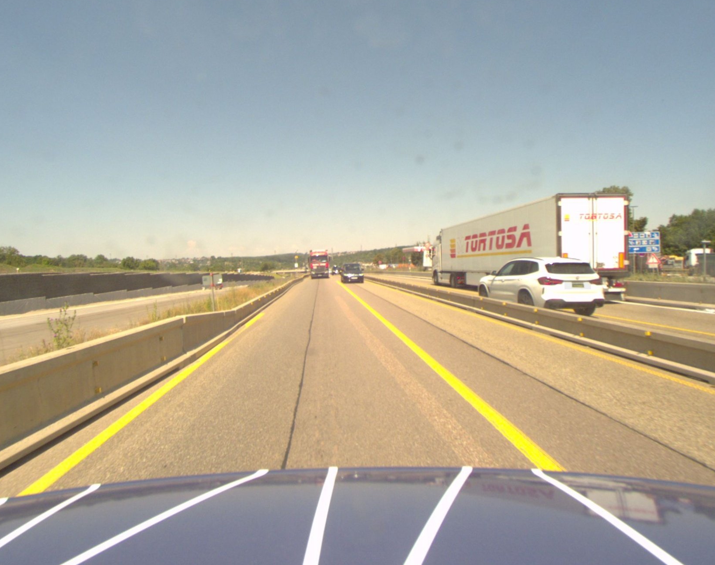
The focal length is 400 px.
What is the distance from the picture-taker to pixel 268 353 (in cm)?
766

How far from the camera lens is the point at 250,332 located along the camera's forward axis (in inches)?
398

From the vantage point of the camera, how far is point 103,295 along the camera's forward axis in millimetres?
59127

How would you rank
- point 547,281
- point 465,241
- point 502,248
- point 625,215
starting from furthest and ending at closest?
point 465,241 → point 502,248 → point 625,215 → point 547,281

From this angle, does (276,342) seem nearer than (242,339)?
Yes

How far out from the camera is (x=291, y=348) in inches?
319

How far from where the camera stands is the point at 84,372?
158 inches

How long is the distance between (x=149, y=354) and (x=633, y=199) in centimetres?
1550

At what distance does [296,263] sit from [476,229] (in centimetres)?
2703

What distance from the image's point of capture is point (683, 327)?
11.0 meters

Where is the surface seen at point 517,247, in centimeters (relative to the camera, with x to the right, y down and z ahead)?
(682, -152, 1755)

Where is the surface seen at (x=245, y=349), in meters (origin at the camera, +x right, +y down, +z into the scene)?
(-2.36, 1.40, 8.14)

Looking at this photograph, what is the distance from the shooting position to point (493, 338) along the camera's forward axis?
9.16 m

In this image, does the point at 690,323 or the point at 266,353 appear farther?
the point at 690,323

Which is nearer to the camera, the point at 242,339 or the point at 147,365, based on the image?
the point at 147,365

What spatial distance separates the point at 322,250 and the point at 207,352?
1919 inches

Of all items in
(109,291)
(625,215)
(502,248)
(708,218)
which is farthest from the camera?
(708,218)

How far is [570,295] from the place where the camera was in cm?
951

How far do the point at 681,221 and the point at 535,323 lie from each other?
286 ft

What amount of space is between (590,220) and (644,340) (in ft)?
19.5

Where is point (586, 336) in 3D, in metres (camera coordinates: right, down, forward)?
(4.00, 0.94, 7.30)

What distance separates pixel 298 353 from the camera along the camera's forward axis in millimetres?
7542

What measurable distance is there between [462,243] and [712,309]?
12.6m
